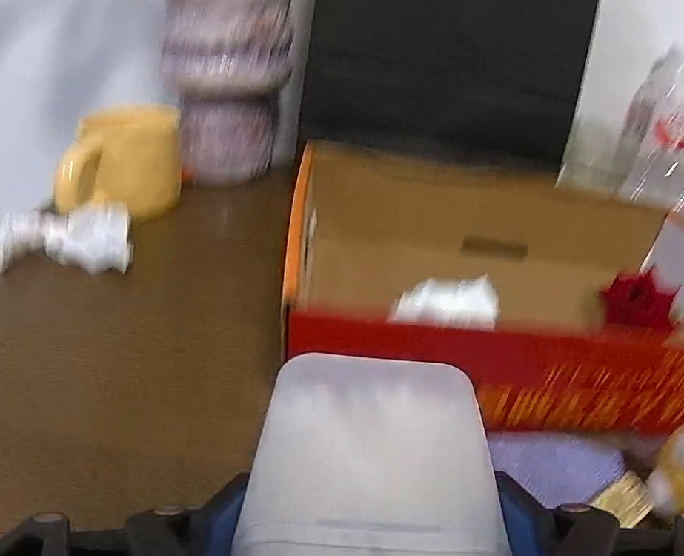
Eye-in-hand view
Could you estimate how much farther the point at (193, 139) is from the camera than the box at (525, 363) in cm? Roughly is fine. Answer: 30
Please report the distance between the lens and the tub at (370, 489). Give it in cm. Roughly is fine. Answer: 12
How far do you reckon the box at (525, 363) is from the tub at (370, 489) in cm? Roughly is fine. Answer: 13
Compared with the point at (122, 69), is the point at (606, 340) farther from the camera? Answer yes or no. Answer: no
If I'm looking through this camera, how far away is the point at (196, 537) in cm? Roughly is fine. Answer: 10
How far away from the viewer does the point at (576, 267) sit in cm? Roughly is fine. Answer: 45
